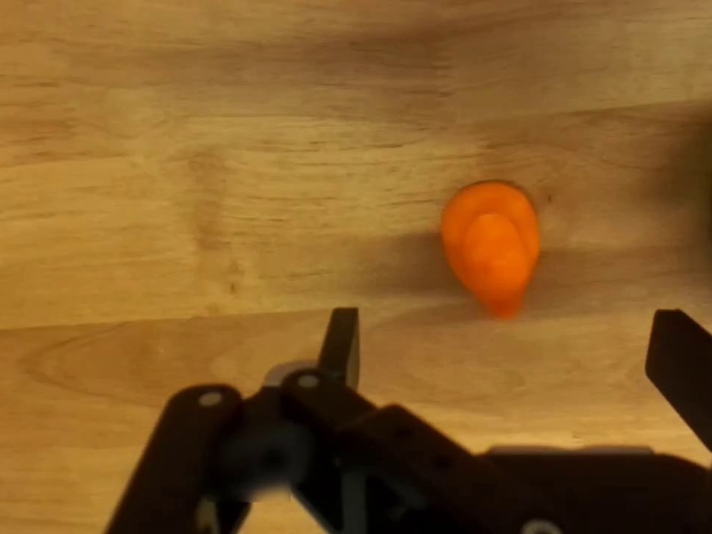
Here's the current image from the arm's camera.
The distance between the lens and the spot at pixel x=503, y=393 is 25 centimetres.
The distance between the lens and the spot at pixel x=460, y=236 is 19 centimetres.
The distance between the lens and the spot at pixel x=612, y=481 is 8 centimetres.
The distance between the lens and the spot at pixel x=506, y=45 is 19 centimetres.
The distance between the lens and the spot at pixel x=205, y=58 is 21 centimetres.
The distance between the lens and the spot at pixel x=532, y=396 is 25 centimetres.
